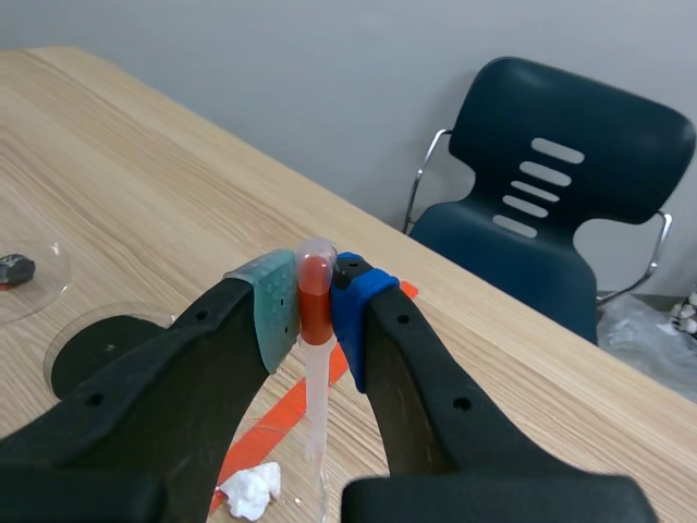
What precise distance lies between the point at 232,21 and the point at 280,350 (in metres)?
0.951

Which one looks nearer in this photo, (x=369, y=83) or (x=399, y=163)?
(x=369, y=83)

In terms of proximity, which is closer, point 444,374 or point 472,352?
point 444,374

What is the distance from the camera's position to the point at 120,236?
382mm

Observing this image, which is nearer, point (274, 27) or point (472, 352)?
point (472, 352)

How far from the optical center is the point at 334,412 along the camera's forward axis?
0.299 meters

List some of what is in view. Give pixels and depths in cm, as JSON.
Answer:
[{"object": "white mineral", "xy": [252, 489], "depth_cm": 23.8}, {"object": "dropper", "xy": [316, 398], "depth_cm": 14.0}]

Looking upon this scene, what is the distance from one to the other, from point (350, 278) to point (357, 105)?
0.972 m

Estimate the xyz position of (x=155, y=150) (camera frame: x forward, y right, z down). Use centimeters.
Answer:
(49.1, -23.2, -12.6)

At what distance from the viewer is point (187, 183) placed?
1.504ft

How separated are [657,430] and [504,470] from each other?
380 mm

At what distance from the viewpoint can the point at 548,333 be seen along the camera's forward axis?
15.53 inches

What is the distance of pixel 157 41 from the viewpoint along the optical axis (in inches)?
35.39

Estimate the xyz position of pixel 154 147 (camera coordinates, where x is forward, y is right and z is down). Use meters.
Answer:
(0.496, -0.236, -0.131)

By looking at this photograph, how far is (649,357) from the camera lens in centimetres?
127.2

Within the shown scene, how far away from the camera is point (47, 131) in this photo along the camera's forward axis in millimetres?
481

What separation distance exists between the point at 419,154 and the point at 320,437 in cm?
99.0

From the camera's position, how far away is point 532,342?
383 mm
